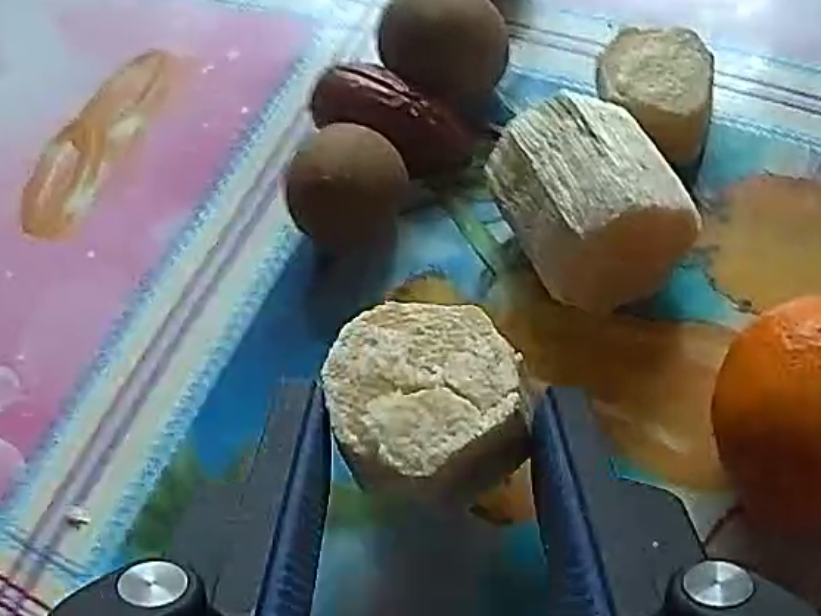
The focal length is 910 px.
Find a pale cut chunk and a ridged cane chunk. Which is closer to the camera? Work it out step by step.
Pale cut chunk: at (426, 407), depth: about 11.6 cm
Ridged cane chunk: at (590, 199), depth: about 13.6 cm
Depths: 11.6 < 13.6
Closer to the camera: pale cut chunk
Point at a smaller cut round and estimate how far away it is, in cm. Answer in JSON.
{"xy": [653, 68], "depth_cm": 16.4}
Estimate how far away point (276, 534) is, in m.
0.086
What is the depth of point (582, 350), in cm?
14.8
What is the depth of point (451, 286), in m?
0.158
